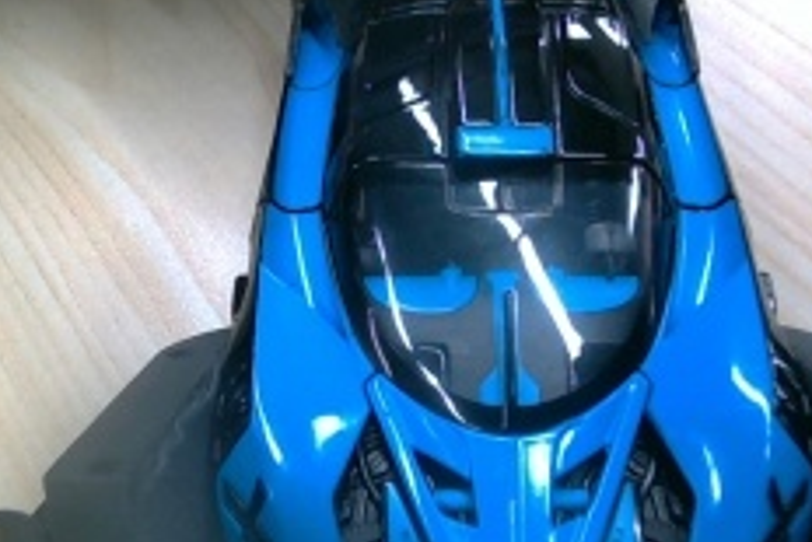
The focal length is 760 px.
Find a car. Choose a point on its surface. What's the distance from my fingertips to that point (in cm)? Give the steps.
Where the fingertips would meet: pixel (489, 375), depth ≈ 11.2 cm
Car: pixel (509, 449), depth ≈ 8.1 cm
Forward = object depth − fingertip depth = 8.1 − 11.2 = -3.1 cm
Right of the fingertips ≈ 0.0 cm
Down from the fingertips ≈ 0.6 cm
Straight-line distance = √(forward² + right² + down²) = √((-3.1)² + 0.0² + 0.6²) = 3.2 cm
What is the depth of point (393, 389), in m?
0.085
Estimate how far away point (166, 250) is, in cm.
12.6
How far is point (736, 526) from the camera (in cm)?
7.7
